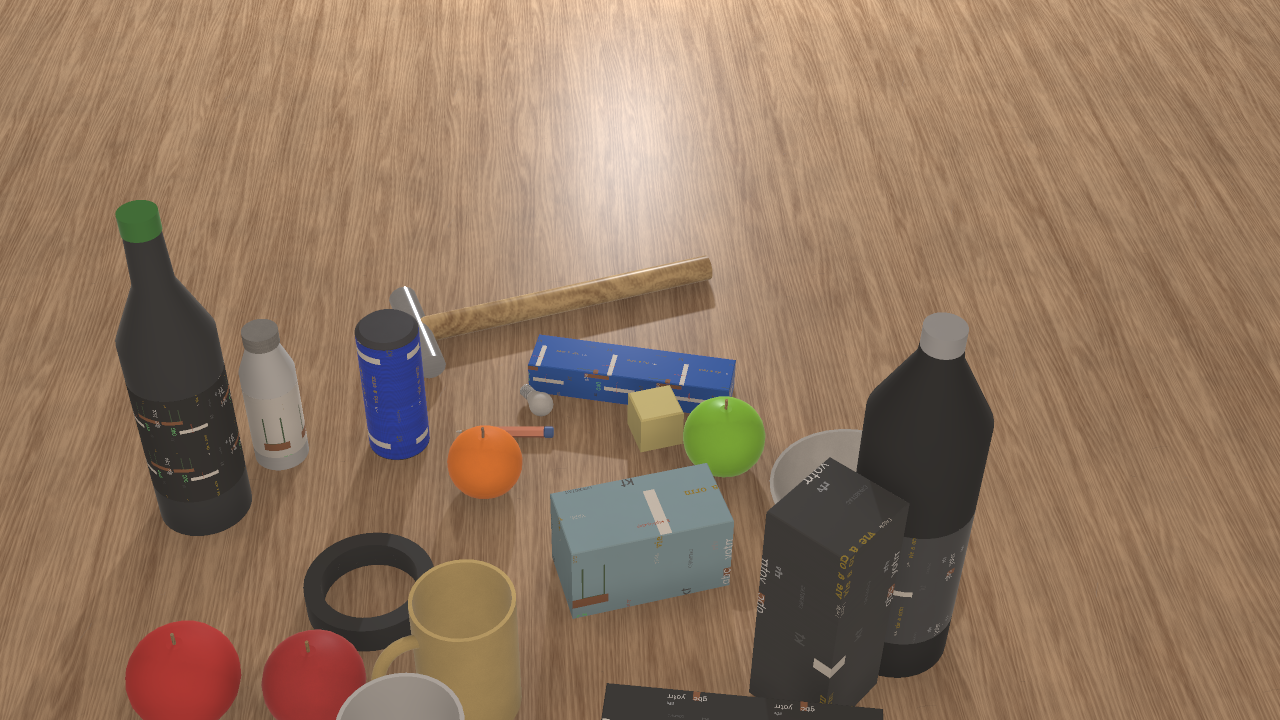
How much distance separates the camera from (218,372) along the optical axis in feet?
3.944

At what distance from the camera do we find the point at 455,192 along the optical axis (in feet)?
5.474

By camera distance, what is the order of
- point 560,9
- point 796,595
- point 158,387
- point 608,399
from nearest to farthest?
point 796,595
point 158,387
point 608,399
point 560,9

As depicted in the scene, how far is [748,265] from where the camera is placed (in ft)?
5.170

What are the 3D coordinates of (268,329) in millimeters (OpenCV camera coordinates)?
(-306, -25, 1269)

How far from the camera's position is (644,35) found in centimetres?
194.0

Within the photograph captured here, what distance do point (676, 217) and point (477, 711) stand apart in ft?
2.247

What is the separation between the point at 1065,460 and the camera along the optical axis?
4.474 feet

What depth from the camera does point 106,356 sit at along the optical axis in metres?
1.452

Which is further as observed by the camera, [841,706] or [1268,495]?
[1268,495]

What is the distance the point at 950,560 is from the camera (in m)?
1.103

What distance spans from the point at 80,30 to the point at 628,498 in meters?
1.123

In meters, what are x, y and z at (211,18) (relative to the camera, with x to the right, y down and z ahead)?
(-0.545, -0.434, 1.957)

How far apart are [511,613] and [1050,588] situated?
1.500 ft

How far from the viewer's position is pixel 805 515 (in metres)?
1.035

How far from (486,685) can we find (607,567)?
0.478ft

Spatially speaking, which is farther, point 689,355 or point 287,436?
point 689,355
